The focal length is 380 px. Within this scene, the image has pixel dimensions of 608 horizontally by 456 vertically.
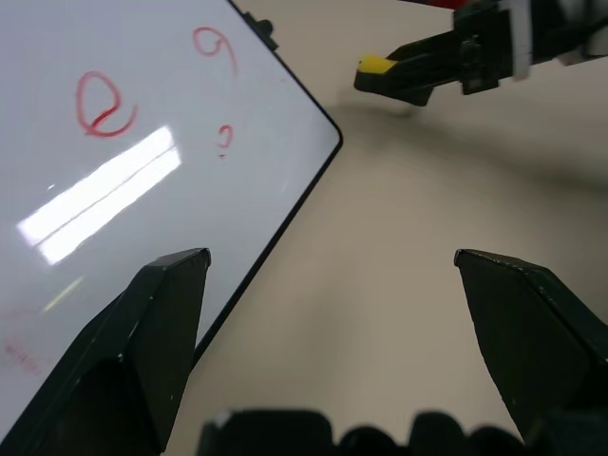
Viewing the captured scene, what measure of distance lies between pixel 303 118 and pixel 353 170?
57 millimetres

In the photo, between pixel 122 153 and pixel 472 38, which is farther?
pixel 472 38

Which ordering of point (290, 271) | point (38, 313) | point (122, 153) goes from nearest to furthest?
point (38, 313)
point (122, 153)
point (290, 271)

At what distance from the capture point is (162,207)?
185mm

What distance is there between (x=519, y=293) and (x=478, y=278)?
0.059 ft

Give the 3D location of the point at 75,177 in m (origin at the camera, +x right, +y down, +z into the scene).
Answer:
(-0.100, -0.023, 0.163)

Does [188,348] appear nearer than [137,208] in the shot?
Yes

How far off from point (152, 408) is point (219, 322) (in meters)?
0.12

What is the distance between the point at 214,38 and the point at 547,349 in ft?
0.81

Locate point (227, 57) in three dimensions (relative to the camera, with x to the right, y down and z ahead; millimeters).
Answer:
(-50, -113, 243)

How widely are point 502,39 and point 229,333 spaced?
0.25 metres

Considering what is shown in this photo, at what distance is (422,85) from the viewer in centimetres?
28.4

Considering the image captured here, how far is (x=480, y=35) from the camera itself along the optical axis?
24.8 cm

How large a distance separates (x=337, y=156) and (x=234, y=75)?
4.09 inches

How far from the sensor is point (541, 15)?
0.23 meters

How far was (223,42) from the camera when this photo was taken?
0.24 meters

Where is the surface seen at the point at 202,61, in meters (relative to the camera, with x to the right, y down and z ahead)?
(-0.062, -0.104, 0.228)

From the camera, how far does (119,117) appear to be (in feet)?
0.60

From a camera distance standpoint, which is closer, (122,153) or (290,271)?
(122,153)

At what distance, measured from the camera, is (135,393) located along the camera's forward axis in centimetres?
6.1

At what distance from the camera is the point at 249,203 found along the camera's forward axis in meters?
0.22

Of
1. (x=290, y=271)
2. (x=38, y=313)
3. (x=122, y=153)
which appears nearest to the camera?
(x=38, y=313)

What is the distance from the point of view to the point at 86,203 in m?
0.16
